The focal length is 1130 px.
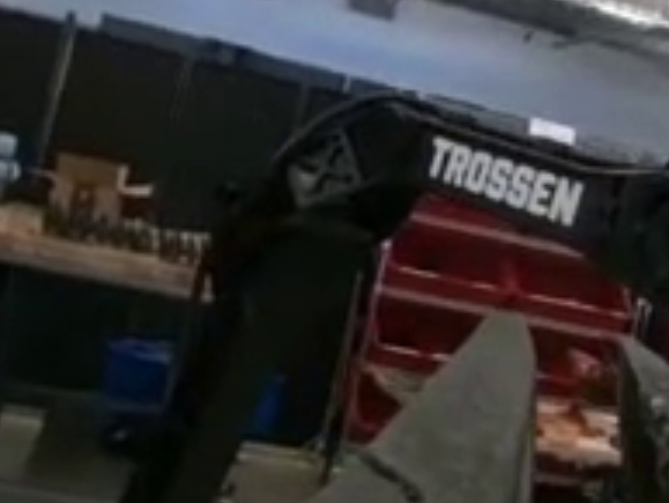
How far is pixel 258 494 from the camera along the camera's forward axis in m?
4.192

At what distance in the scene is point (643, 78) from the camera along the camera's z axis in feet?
17.112

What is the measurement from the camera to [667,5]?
15.791ft

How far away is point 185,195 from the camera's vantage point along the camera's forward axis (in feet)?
14.788

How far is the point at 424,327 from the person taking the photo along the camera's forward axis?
4323mm

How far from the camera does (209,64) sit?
453.0 centimetres

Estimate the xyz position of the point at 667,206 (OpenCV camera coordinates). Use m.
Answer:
(0.133, -0.018, 0.437)

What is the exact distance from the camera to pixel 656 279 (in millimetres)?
437

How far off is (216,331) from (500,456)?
1.731ft

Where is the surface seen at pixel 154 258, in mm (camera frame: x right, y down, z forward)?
(-423, 11, 2760)

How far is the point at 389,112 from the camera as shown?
0.558 metres

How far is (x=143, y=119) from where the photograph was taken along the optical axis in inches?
177.01

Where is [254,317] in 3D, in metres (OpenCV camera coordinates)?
(-0.039, 0.033, 0.586)
